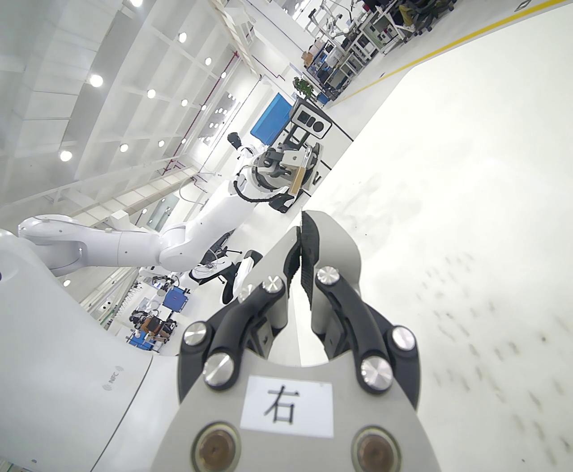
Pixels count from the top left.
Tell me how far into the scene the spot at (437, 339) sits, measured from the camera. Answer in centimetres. 16.3 centimetres
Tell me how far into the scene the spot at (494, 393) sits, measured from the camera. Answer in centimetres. 11.6 centimetres
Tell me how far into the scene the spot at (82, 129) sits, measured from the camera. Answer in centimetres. 328.9 centimetres
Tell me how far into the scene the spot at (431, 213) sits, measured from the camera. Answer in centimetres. 24.3 centimetres
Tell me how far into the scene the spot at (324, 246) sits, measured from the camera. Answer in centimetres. 9.3 centimetres
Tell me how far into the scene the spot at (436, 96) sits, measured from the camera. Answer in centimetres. 37.2 centimetres
